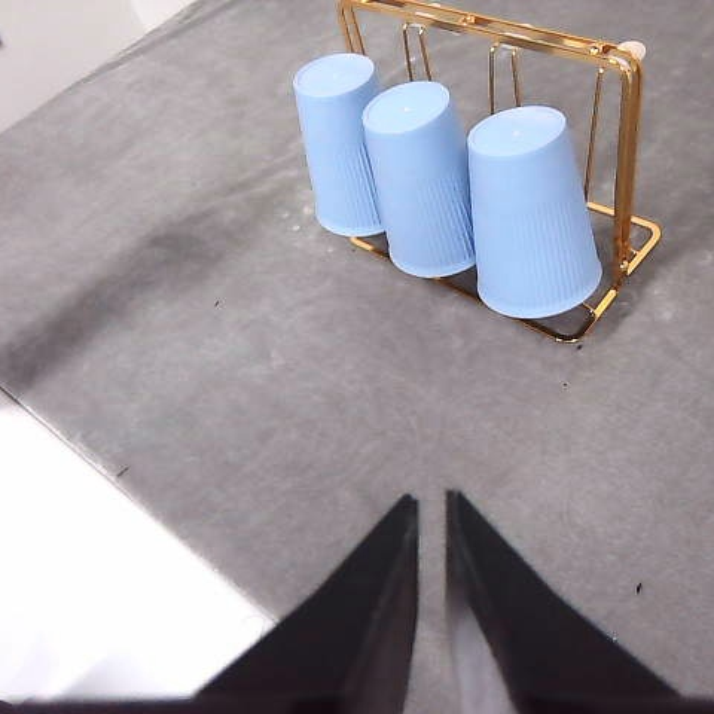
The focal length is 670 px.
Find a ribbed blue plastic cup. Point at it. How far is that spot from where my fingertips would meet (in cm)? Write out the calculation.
Where the fingertips would meet: at (433, 516), depth ≈ 12.3 cm
Ribbed blue plastic cup: at (537, 256), depth ≈ 39.5 cm
Ahead = object depth - fingertip depth = 39.5 - 12.3 = 27.2 cm
Right of the fingertips ≈ 6.3 cm
Down from the fingertips ≈ -8.8 cm
Straight-line distance = √(ahead² + right² + down²) = √(27.2² + 6.3² + (-8.8)²) = 29.3 cm
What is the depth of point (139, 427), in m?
0.49
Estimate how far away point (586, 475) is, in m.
0.40
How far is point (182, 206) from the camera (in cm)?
65.6
